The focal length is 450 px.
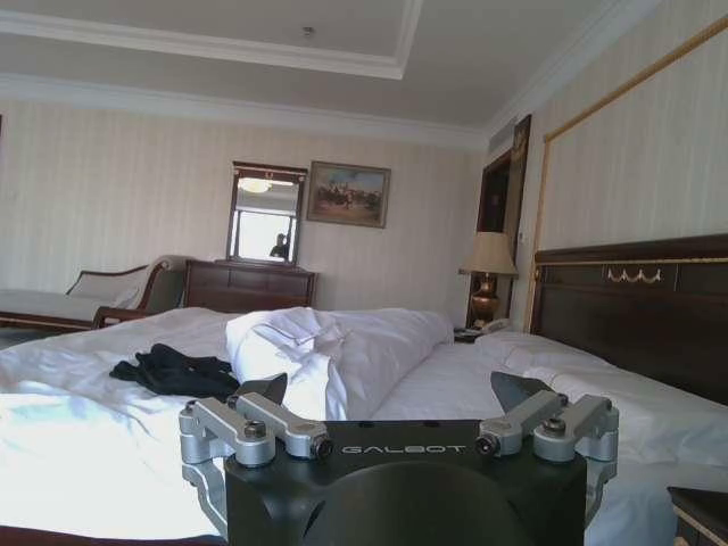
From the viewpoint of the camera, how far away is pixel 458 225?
4.371 metres

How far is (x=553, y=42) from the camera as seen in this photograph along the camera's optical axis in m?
2.716

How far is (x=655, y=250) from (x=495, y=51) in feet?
6.041

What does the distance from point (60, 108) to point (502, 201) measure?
4185 millimetres

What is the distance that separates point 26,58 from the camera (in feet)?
12.373

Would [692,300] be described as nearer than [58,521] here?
No

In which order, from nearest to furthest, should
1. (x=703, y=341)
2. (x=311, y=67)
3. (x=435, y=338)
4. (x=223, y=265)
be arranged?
1. (x=703, y=341)
2. (x=435, y=338)
3. (x=311, y=67)
4. (x=223, y=265)

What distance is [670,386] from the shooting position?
1.549 metres

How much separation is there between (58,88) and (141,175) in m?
1.111

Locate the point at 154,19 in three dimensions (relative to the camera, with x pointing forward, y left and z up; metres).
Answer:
(3.136, 1.482, 1.813)

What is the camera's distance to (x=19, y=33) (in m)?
3.315

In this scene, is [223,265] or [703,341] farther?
[223,265]

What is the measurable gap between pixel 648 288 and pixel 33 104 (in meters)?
5.143

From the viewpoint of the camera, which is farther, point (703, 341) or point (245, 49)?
point (245, 49)

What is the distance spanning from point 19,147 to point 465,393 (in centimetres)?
474.4

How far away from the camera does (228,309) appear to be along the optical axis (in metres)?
3.875

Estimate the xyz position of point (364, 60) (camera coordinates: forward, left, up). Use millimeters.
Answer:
(3360, 6, 1629)

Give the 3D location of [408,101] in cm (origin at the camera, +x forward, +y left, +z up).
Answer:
(385.7, -37.5, 151.5)

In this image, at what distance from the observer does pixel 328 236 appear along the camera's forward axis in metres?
4.334

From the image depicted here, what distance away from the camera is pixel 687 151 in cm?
163.9

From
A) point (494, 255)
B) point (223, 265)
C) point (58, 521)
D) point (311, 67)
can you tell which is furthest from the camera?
point (223, 265)

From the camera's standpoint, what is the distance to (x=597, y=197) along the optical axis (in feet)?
7.291

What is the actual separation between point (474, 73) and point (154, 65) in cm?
254.5
